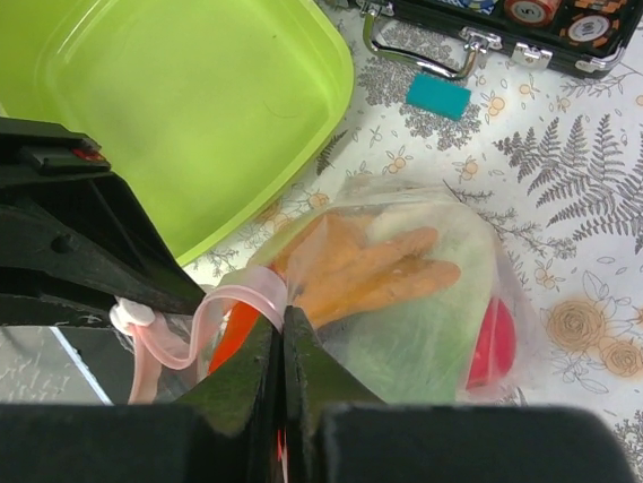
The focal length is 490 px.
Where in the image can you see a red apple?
[494, 346]

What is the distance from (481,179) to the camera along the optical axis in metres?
0.432

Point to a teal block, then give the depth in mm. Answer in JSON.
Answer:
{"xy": [437, 95], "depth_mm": 435}

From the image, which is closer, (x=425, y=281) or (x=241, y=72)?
(x=425, y=281)

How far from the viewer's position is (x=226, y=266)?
1.542ft

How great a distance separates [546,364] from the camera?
406mm

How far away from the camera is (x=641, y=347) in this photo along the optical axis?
1.292 ft

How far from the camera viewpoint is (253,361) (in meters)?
0.096

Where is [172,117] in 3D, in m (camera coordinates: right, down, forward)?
(-0.156, -0.129, 0.501)

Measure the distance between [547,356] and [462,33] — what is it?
10.77 inches

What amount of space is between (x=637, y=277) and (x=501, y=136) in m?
0.156

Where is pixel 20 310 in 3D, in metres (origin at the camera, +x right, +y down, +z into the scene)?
(-0.110, 0.025, 0.170)

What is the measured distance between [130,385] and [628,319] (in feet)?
1.477

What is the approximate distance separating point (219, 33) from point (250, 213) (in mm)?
226

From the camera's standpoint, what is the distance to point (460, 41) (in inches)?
17.61

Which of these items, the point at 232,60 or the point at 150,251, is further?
the point at 232,60

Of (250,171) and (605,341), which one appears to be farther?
(250,171)

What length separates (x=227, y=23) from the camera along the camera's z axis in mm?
497

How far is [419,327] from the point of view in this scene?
0.238m
